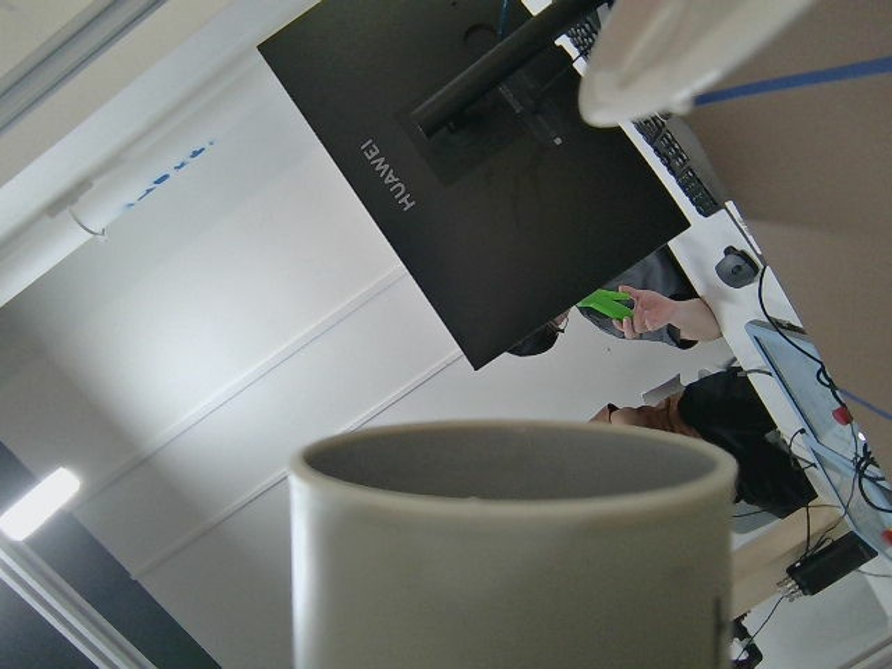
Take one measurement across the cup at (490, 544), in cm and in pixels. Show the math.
Physical size ≈ 7.3 cm
Edge pixels: (293, 544), (729, 544)
Apparent size = 729 - 293 = 436 px
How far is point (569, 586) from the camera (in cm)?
9.0
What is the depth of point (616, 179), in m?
0.785
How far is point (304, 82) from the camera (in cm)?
83.7
